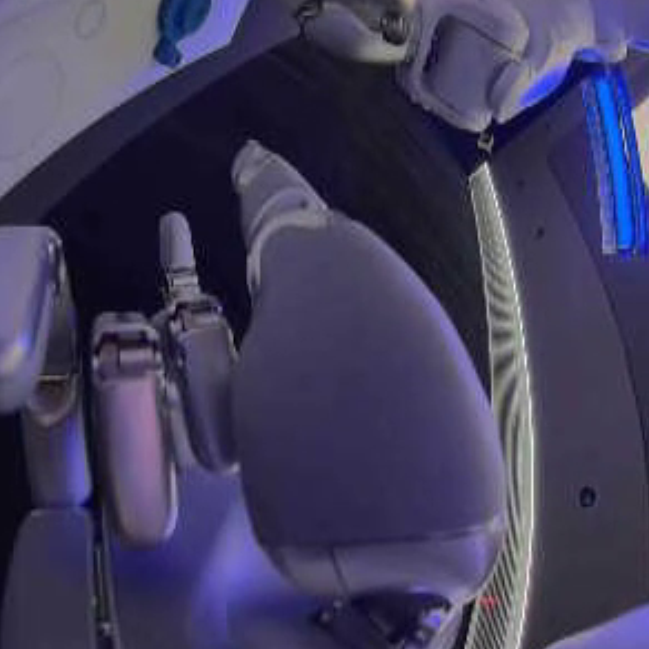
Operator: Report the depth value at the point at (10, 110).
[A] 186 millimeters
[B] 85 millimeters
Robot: B
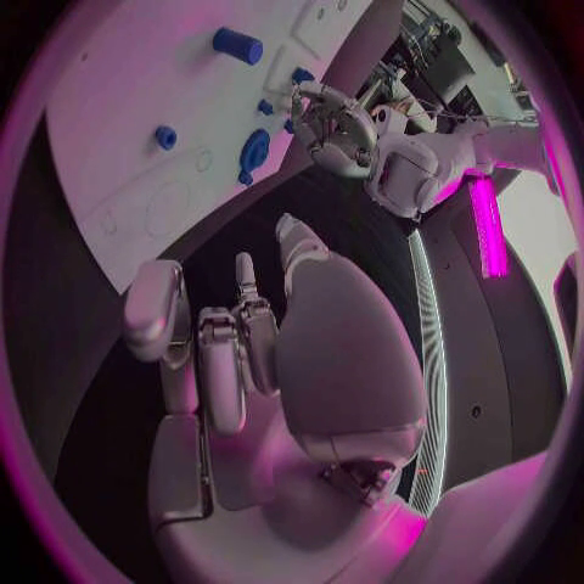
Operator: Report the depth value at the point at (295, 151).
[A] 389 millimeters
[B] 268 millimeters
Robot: A
